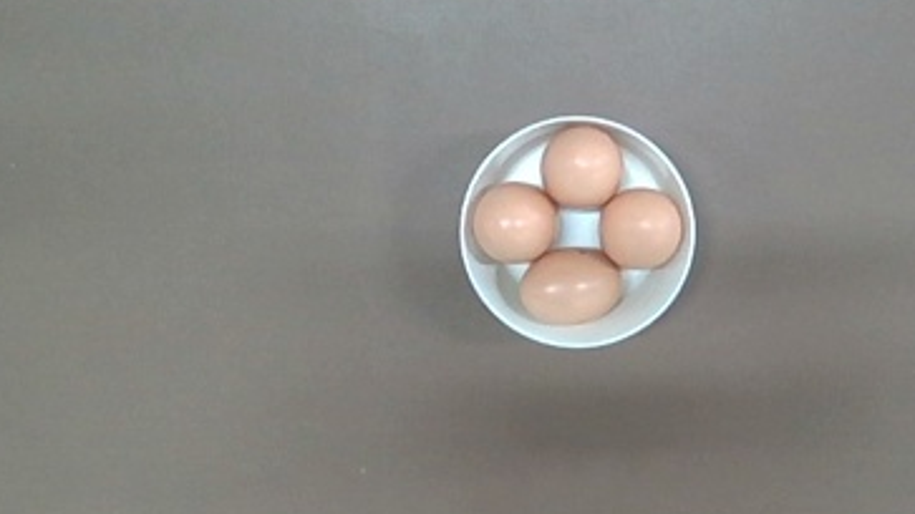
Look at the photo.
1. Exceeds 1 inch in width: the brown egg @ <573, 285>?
Yes.
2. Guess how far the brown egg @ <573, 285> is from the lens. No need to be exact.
20 inches.
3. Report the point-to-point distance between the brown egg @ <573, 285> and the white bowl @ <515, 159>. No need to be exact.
3 inches.
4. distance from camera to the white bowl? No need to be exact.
20 inches.
